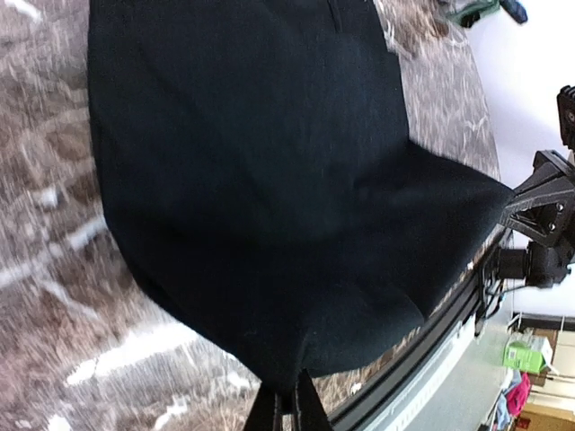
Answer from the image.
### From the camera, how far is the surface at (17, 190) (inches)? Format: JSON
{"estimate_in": 4.3}

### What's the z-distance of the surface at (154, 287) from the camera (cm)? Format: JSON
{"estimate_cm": 14.4}

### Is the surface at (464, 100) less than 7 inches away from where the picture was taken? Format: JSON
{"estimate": false}

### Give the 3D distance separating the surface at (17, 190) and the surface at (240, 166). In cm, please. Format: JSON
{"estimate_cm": 12.2}

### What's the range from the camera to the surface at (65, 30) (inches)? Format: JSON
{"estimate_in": 4.6}

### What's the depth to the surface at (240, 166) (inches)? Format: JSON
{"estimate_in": 6.9}

